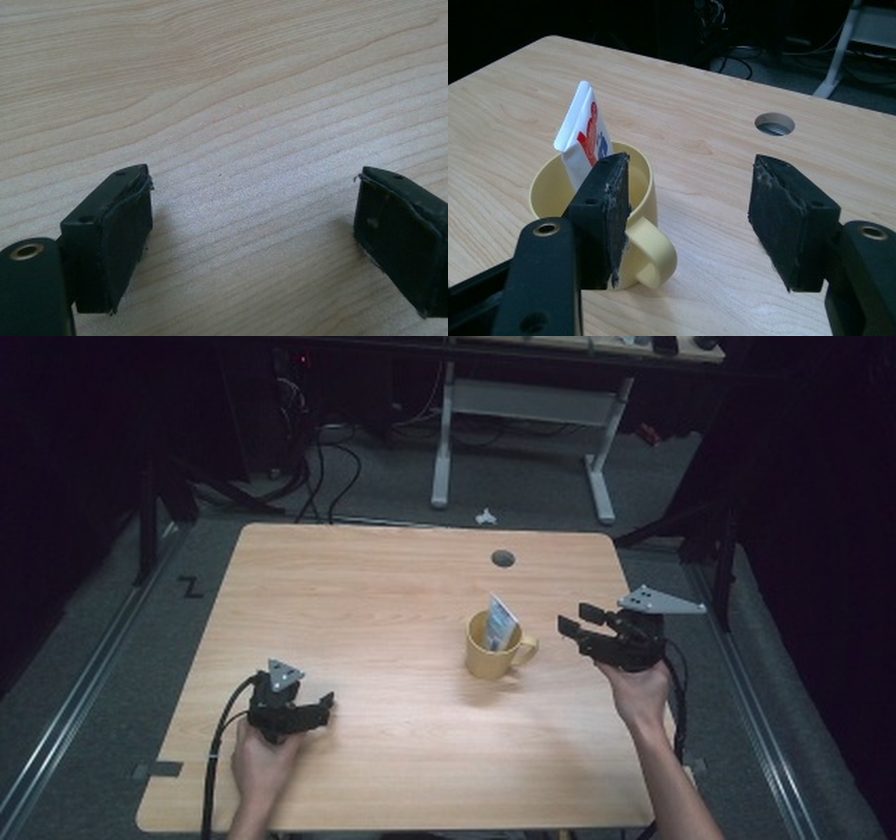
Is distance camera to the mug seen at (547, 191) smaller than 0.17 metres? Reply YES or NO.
NO
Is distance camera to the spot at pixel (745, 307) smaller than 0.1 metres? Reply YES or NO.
NO
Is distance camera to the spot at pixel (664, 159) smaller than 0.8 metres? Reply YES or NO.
YES
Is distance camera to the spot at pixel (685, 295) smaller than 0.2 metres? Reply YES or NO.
NO
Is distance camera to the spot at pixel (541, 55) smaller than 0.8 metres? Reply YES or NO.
YES
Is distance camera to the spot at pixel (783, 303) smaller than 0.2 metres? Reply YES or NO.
NO
